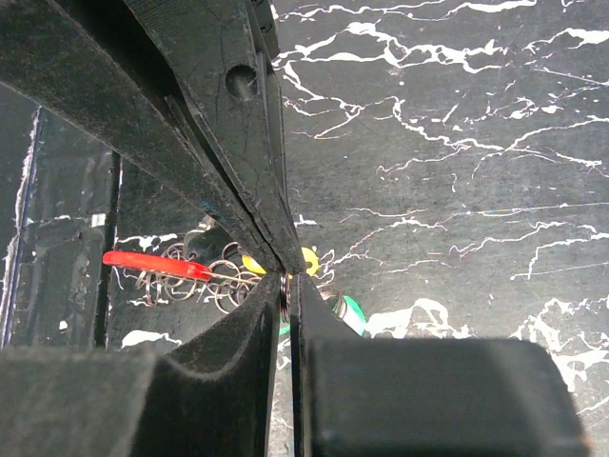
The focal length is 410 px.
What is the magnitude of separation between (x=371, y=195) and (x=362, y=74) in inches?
3.75

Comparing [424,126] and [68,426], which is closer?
[68,426]

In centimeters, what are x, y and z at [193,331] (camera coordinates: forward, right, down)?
(26.0, -7.0, 6.5)

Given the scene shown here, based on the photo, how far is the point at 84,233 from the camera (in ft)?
0.951

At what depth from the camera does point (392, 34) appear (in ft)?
1.017

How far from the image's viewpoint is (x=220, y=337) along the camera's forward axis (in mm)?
86

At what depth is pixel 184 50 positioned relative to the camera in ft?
0.291

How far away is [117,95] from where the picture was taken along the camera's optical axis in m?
0.091

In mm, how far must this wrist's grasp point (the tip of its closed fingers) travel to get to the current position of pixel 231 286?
124

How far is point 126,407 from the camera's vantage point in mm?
31

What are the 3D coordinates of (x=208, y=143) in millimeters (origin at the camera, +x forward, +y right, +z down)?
(111, -26, -23)

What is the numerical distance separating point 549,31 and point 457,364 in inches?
13.65

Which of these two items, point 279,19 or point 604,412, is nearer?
point 604,412

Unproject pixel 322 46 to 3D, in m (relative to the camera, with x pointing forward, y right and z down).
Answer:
(0.314, 0.013, -0.139)

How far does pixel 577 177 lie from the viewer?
0.262 meters

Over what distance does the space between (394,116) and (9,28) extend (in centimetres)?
25.0

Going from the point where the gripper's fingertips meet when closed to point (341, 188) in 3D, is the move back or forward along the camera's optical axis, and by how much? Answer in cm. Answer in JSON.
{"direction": "forward", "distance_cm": 12.9}

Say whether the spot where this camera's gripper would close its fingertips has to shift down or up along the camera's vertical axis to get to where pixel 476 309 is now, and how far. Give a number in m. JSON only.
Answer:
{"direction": "down", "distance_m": 0.029}

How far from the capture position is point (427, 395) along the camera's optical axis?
0.031 meters

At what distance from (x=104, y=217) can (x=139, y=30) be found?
233 mm

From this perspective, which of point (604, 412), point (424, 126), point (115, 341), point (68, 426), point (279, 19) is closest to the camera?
point (68, 426)

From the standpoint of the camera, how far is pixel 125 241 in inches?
11.15

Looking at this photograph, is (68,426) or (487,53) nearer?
(68,426)

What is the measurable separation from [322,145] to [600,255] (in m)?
0.188

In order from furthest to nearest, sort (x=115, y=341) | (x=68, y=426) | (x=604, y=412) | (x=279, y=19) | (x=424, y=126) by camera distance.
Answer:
(x=279, y=19), (x=424, y=126), (x=115, y=341), (x=604, y=412), (x=68, y=426)

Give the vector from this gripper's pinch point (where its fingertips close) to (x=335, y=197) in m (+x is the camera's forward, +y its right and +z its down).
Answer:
(0.127, 0.028, -0.040)
